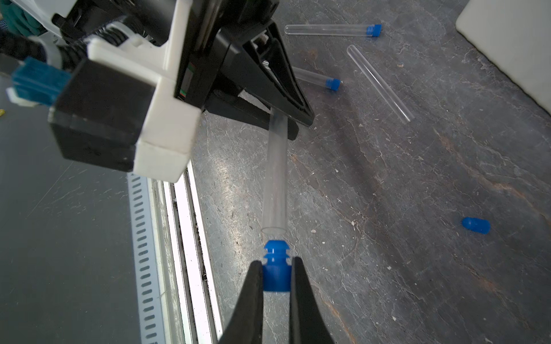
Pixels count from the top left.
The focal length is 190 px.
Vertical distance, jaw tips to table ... 0.190 m
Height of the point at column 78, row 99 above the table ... 0.246 m
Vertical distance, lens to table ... 0.293 m
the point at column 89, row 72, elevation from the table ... 0.245 m
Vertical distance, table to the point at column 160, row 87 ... 0.233 m
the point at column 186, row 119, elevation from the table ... 0.223 m
